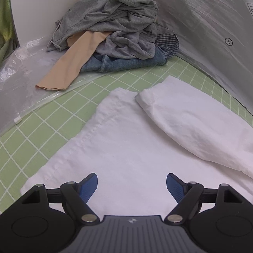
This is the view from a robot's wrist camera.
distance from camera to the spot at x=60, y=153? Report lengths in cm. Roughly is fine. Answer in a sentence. From the lens, the spot at x=60, y=153 is about 21 centimeters away.
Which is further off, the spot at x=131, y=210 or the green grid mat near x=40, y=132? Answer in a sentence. Of the pair the spot at x=131, y=210 and the green grid mat near x=40, y=132, the one farther out is the green grid mat near x=40, y=132.
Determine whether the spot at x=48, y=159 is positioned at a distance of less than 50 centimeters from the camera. yes
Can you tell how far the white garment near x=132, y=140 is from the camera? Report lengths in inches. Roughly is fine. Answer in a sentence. From where the picture was taken, the white garment near x=132, y=140 is about 9 inches away.
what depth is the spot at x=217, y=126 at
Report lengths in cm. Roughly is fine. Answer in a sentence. The camera is separated from the spot at x=217, y=126 by 27 centimeters.
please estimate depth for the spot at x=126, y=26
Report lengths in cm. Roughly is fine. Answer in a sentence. The distance between the lens and the spot at x=126, y=26 is 35 centimeters.
